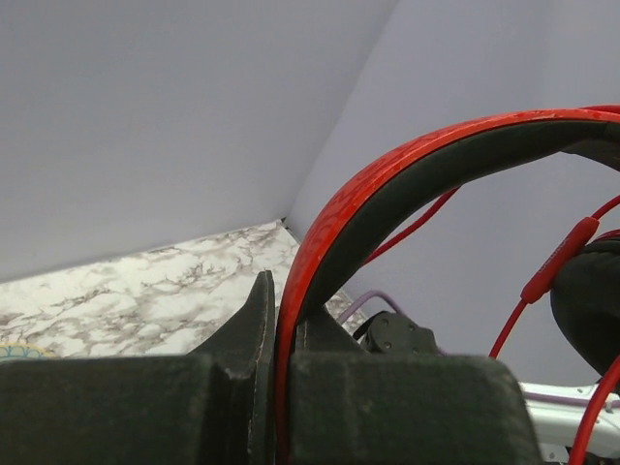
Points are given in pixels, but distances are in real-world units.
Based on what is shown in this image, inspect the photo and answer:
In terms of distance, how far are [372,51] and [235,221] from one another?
0.546 metres

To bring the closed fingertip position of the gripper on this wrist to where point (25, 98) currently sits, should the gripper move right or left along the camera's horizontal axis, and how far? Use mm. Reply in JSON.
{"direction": "left", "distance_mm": 376}

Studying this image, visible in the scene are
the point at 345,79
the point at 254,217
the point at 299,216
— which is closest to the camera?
the point at 345,79

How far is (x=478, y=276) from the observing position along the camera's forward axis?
843mm

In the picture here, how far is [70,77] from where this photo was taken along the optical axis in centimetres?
51.7

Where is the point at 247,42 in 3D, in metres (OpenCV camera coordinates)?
(-0.114, -0.340, 0.658)

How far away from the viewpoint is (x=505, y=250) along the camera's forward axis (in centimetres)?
79.4

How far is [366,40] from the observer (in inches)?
33.68

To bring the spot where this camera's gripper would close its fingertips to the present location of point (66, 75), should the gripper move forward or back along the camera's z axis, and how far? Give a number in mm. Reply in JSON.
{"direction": "forward", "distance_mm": 362}

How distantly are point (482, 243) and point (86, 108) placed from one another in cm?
78.2

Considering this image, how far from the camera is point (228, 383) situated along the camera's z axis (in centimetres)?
4.4

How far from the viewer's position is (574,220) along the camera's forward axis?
27.52 inches

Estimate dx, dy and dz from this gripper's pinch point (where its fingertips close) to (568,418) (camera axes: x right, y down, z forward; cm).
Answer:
(26.9, 16.7, 23.6)

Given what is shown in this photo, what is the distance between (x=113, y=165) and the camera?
65.8cm

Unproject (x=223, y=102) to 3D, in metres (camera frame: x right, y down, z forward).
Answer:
(-0.169, -0.255, 0.716)

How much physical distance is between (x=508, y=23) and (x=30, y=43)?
769 millimetres

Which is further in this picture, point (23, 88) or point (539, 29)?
point (539, 29)

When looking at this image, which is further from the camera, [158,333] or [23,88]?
[158,333]

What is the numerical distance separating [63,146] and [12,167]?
7.3 centimetres

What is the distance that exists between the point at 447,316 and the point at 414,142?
2.913 feet

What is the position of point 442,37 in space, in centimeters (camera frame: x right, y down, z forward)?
(27.1, -41.8, 78.6)

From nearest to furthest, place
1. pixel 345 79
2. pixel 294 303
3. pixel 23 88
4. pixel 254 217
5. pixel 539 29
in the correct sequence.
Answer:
1. pixel 294 303
2. pixel 23 88
3. pixel 539 29
4. pixel 345 79
5. pixel 254 217

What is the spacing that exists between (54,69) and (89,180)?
200 mm

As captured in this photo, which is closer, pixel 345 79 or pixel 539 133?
pixel 539 133

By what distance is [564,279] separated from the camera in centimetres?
14.5

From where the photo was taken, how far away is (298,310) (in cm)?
9.9

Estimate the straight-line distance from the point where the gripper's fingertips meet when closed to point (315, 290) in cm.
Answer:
5.0
